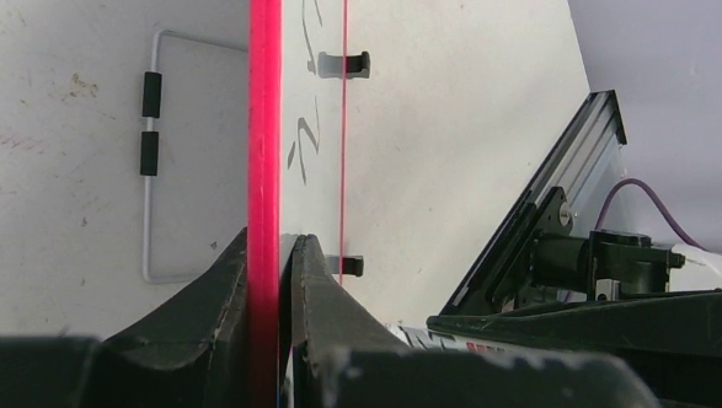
From the viewpoint of this photo, pixel [700, 326] is 20.4 cm away.
Going straight from pixel [356, 208] to pixel [96, 258] covers 21.1 cm.
Between pixel [96, 258] and pixel [712, 321], the one more in the foreground is pixel [712, 321].
Looking at pixel [311, 310] and pixel [686, 288], the camera sits closer to pixel [311, 310].
The distance separating pixel [634, 368] and pixel [712, 321] is roughly 3.4 cm.
The camera is separated from pixel [356, 208] by 43.7 cm.
